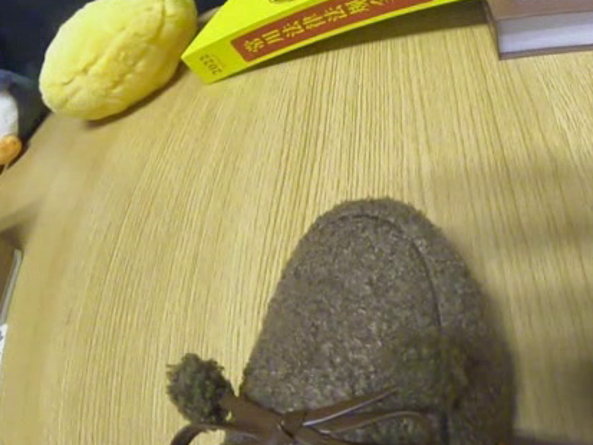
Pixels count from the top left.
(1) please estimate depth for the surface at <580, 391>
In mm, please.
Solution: 141 millimetres
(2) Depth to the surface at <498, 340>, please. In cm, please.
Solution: 16.9 centimetres
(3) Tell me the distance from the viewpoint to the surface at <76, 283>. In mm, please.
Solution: 331 millimetres
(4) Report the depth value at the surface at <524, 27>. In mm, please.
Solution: 251 millimetres
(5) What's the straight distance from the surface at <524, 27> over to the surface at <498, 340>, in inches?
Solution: 8.8 inches
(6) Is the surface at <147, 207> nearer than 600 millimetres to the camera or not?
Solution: yes
